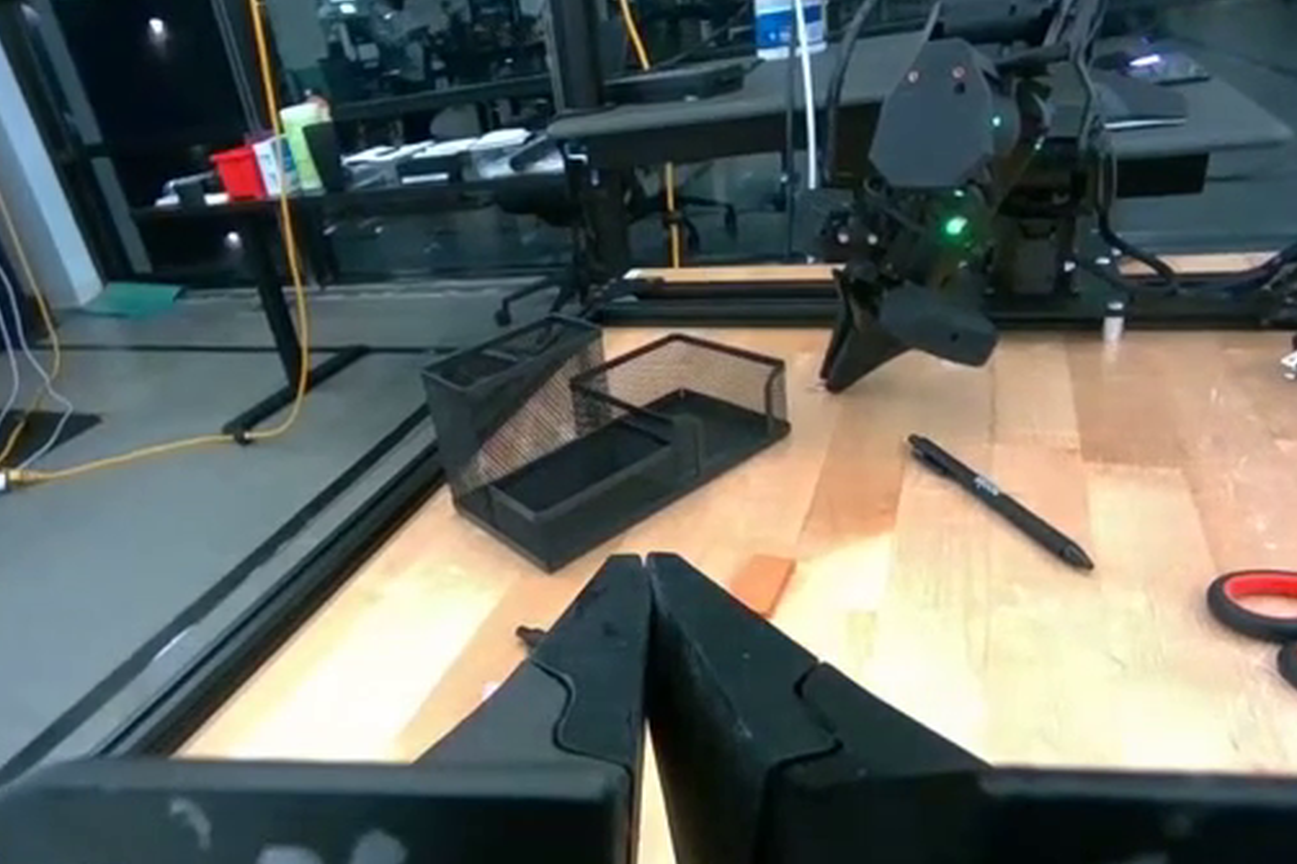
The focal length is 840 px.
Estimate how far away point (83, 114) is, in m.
4.104
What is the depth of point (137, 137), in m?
4.058
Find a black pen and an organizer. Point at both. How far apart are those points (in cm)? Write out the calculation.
Black pen: at (924, 447), depth ≈ 50.2 cm
Organizer: at (581, 439), depth ≈ 53.2 cm
Offset across the image ≈ 20.6 cm
Depth offset = 53.2 - 50.2 = 3.0 cm
Straight-line distance = sqrt(offset across the image^2 + depth offset^2) = sqrt(20.6^2 + 3.0^2) = 20.8 cm
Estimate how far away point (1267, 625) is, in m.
0.338
